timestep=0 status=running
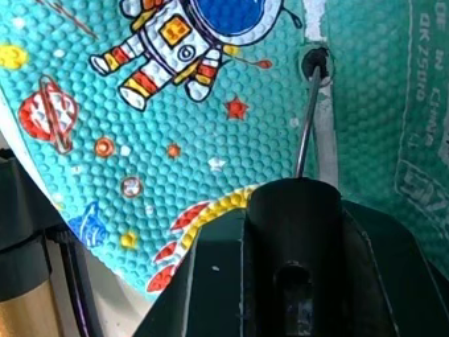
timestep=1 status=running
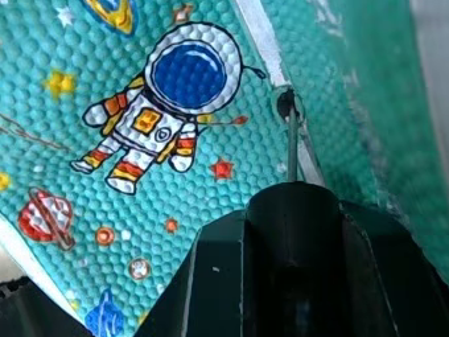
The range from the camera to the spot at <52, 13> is 10 centimetres.
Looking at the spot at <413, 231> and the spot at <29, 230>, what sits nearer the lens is the spot at <413, 231>.
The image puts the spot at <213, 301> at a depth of 7 centimetres.
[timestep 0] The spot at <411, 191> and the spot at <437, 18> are 3 centimetres apart.
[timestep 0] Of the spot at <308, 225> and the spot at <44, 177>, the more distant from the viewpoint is the spot at <44, 177>.
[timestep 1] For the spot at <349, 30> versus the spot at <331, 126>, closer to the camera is the spot at <349, 30>.
